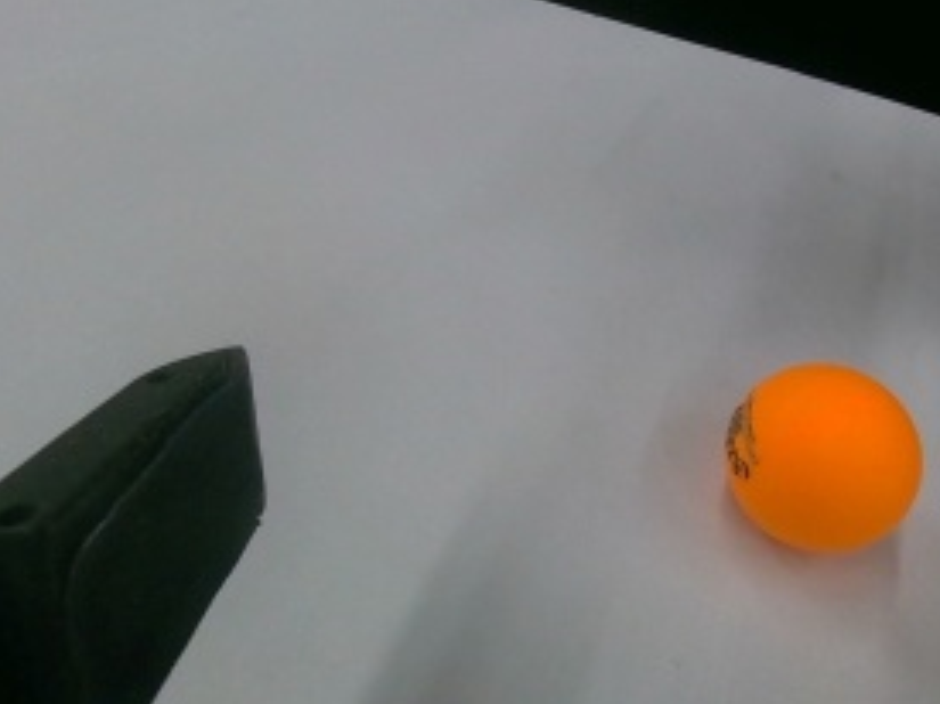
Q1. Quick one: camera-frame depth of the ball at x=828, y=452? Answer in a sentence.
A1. The camera is separated from the ball at x=828, y=452 by 14.5 centimeters.

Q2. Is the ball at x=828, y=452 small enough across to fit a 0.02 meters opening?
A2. No.

